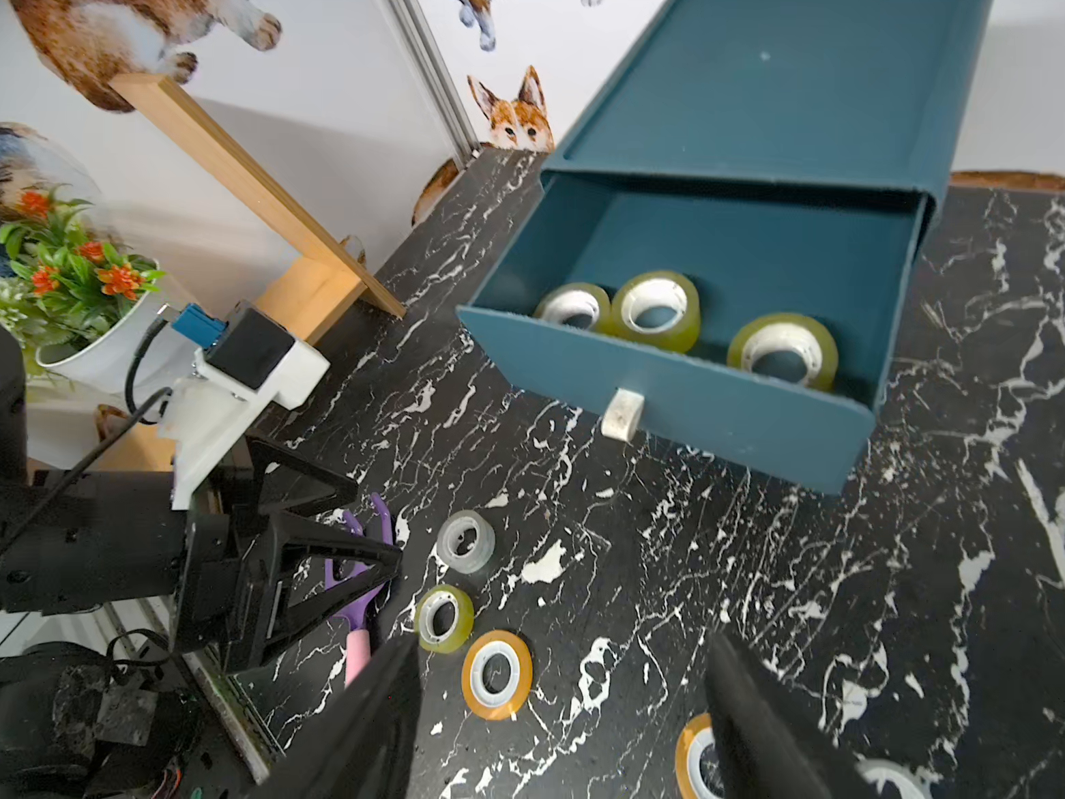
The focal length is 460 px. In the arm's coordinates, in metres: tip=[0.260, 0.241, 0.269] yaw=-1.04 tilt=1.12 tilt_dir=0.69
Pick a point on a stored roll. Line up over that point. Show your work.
Stored roll: at (654, 294)
Going straight down, the gripper lands at: (686, 724)
Offset right in the image ≈ 0.024 m (measured parallel to the ground, though from here the point appears left of the landing spot)
Offset up in the image ≈ 0.184 m
Image right, in the arm's axes = (cos(yaw), sin(yaw)) = (cos(-1.04), sin(-1.04)) = (0.506, -0.862)
Image up, in the arm's axes = (-sin(yaw), cos(yaw)) = (0.862, 0.506)
Move = offset right * image right + offset up * image up = 0.024 * (0.506, -0.862) + 0.184 * (0.862, 0.506) = (0.171, 0.072) m
New position = tip + move = (0.260, 0.241) + (0.171, 0.072) = (0.431, 0.313) m
Length of the move = sqrt(0.171^2 + 0.072^2) = 0.186 m
Lined up already (within 0.02 m)? 0.186 >= 0.02, so no
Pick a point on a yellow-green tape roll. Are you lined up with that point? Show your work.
Yellow-green tape roll: at (436, 641)
Going straight down, the gripper lands at: (686, 724)
Offset right in the image ≈ -0.183 m
Offset up in the image ≈ 0.050 m
Image right, in the arm's axes = (cos(yaw), sin(yaw)) = (cos(-1.04), sin(-1.04)) = (0.506, -0.862)
Image up, in the arm's axes = (-sin(yaw), cos(yaw)) = (0.862, 0.506)
Move = offset right * image right + offset up * image up = -0.183 * (0.506, -0.862) + 0.050 * (0.862, 0.506) = (-0.049, 0.183) m
New position = tip + move = (0.260, 0.241) + (-0.049, 0.183) = (0.211, 0.424) m
Length of the move = sqrt((-0.049)^2 + 0.183^2) = 0.189 m
Lined up (within 0.02 m)? 0.189 >= 0.02, so no
